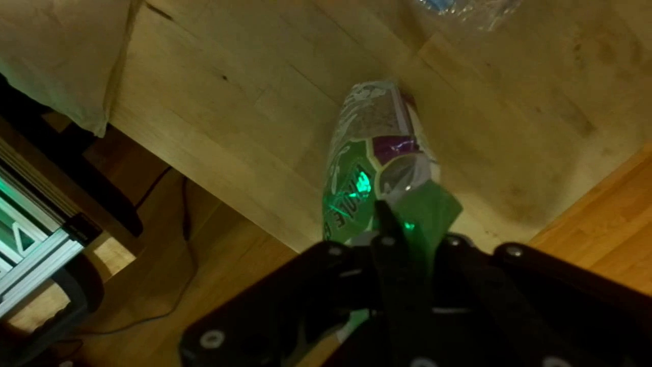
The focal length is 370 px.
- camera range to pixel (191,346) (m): 0.081
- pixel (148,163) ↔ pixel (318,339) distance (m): 1.415
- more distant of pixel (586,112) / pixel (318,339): pixel (586,112)
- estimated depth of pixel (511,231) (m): 0.360
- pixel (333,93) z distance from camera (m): 0.312
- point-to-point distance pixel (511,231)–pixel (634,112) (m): 0.141
